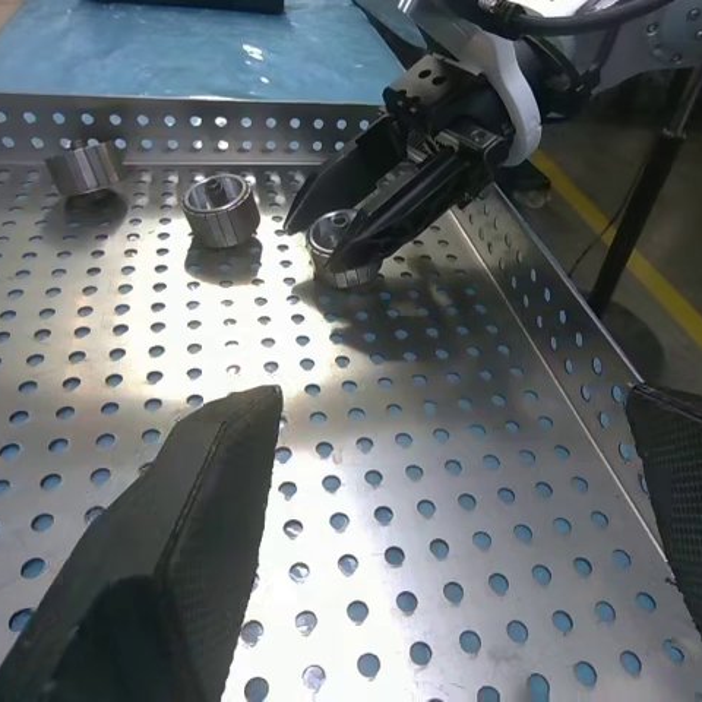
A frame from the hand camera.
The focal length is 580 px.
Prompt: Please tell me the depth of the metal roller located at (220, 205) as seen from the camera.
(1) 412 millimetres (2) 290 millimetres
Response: 2

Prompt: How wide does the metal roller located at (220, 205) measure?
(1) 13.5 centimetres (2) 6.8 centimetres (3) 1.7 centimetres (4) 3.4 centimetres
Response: 4

